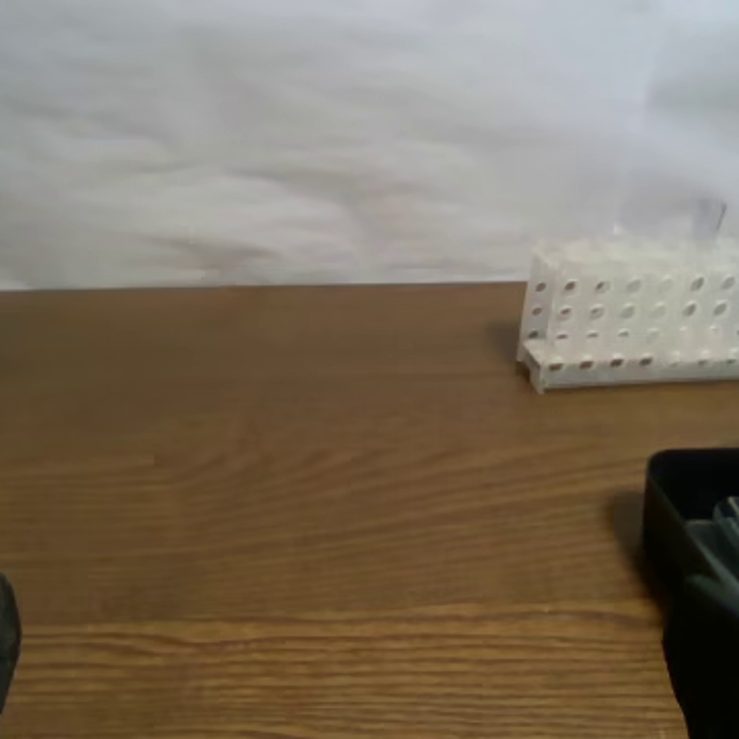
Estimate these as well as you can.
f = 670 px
**remaining TCP advance to the white perforated plastic rack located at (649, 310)? No need to be exact.**
Approx. 36 cm.

**how much to nudge the hand left or right for the white perforated plastic rack
No need to be exact.**
Right by 19 cm.

